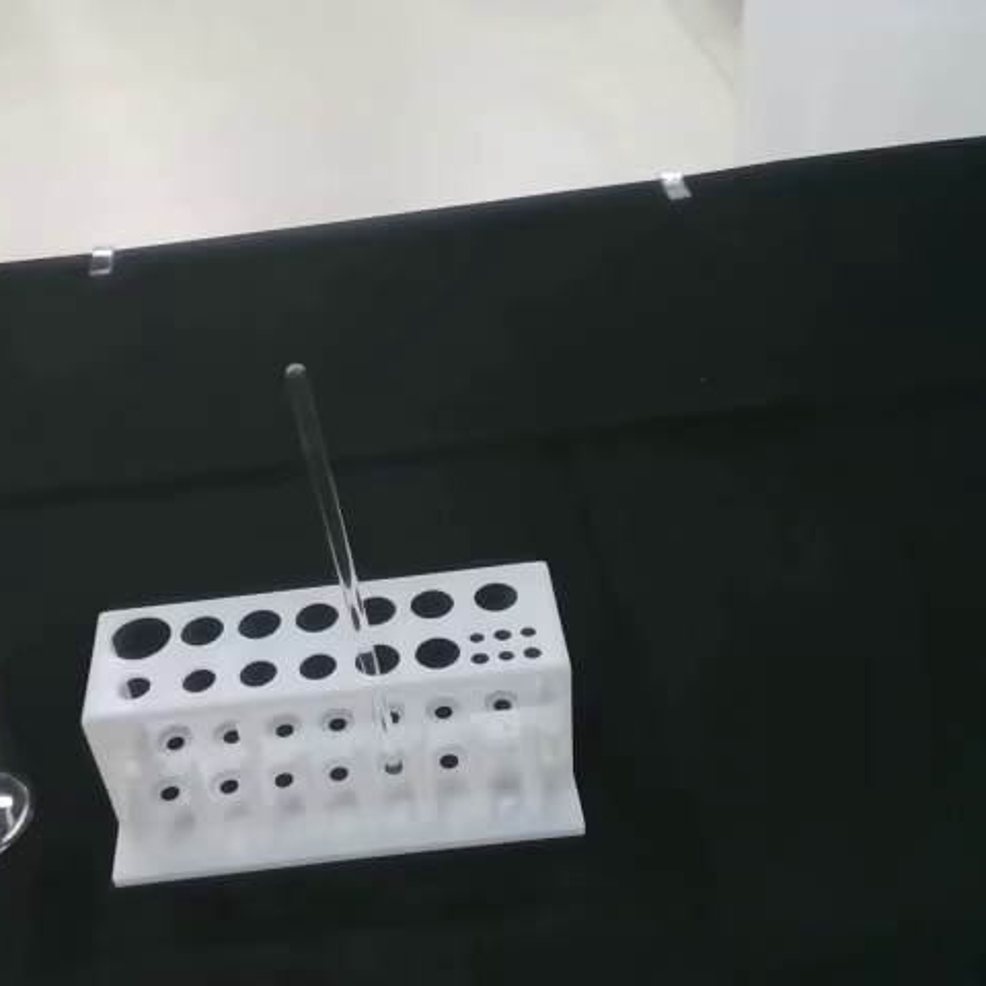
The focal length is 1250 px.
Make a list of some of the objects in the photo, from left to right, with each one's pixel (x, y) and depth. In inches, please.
1. clear plastic clip: [101, 259], 43.3 in
2. glass stirring rod: [298, 387], 19.9 in

